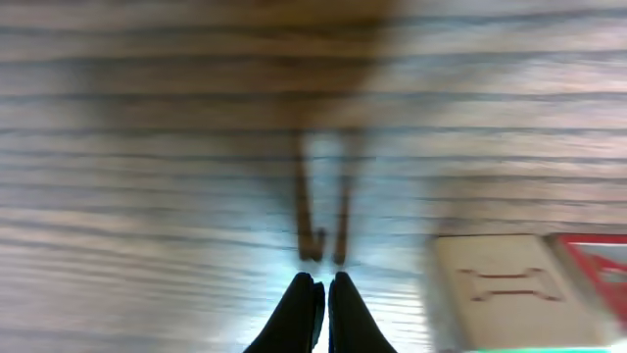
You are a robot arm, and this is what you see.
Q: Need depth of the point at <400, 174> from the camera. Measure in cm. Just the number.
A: 7.5
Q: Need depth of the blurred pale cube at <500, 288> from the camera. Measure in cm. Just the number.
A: 7.6
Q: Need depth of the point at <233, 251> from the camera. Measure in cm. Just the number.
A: 9.5
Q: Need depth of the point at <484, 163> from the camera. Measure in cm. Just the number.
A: 7.2
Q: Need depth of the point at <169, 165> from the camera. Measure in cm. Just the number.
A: 7.5
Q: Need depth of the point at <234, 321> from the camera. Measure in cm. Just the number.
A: 12.1
